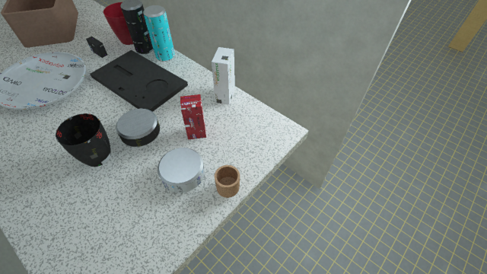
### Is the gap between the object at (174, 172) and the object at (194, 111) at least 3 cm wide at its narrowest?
yes

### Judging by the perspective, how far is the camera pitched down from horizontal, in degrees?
52°

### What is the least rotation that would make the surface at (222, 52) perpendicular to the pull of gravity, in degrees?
0°

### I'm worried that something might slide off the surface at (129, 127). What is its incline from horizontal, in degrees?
0°

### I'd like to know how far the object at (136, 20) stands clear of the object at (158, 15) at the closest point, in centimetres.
2 cm

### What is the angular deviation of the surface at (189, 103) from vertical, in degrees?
88°

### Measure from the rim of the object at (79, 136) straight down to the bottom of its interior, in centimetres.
8 cm

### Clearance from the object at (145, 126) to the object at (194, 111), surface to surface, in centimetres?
6 cm

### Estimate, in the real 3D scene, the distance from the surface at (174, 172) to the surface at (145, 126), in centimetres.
13 cm

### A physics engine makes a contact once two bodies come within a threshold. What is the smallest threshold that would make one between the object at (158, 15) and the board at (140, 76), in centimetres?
2 cm

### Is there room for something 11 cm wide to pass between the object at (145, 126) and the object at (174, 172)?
no

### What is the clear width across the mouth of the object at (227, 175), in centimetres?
4 cm

